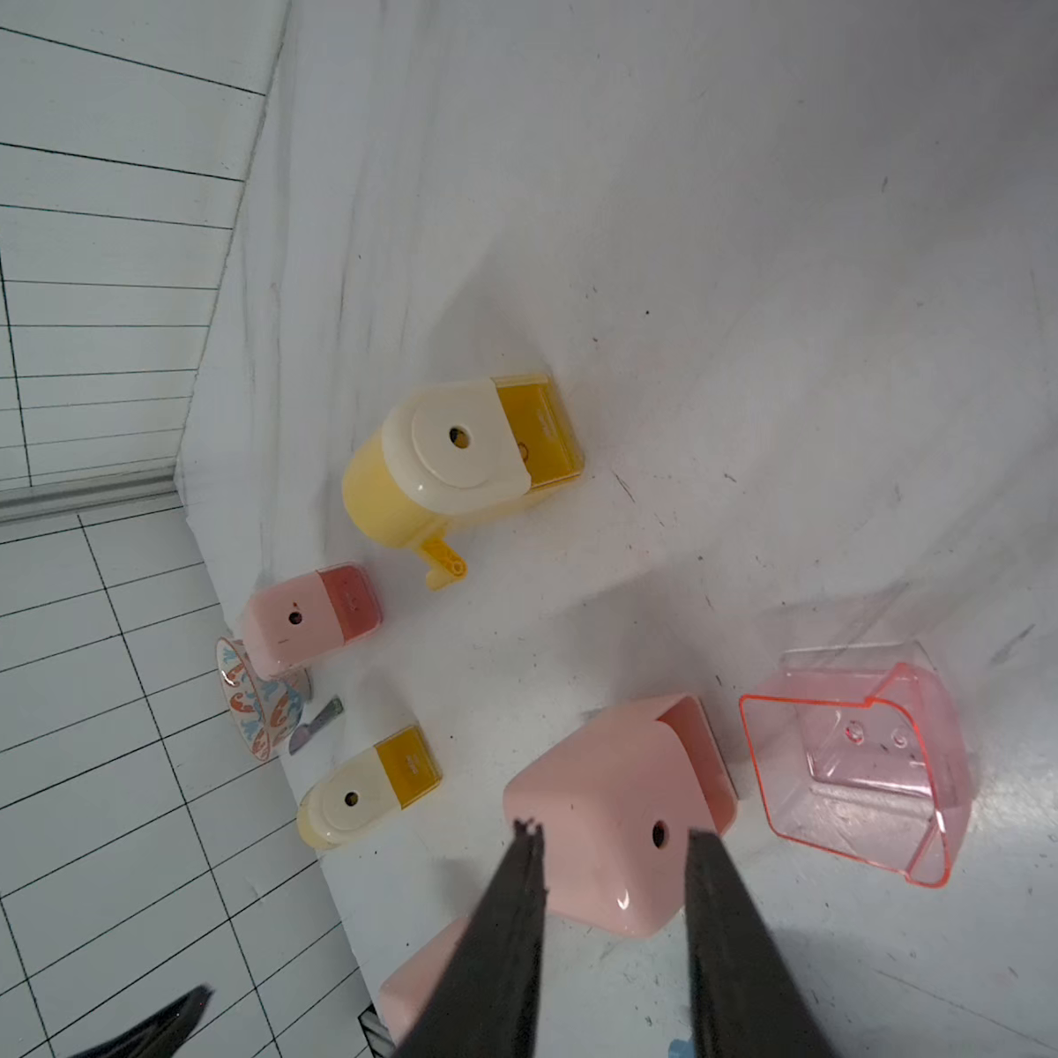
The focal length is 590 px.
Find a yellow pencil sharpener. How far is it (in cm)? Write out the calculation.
Position in the image: (470, 453)
Opposite edges: (375, 540), (553, 383)
Span in the image = sqrt((553 - 375)**2 + (540 - 383)**2) = 237 px
True span ~ 9.9 cm
Distance from the camera = focal length * true span / span in the image = 590 * 9.9 / 237 = 24.6 cm
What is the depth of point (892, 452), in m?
0.18
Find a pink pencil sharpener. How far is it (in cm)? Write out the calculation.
Position in the image: (316, 611)
Opposite edges: (292, 578), (324, 654)
Span in the image = sqrt((324 - 292)**2 + (654 - 578)**2) = 82 px
True span ~ 5.4 cm
Distance from the camera = focal length * true span / span in the image = 590 * 5.4 / 82 = 38.9 cm
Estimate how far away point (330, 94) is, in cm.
34.3
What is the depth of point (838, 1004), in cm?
24.6
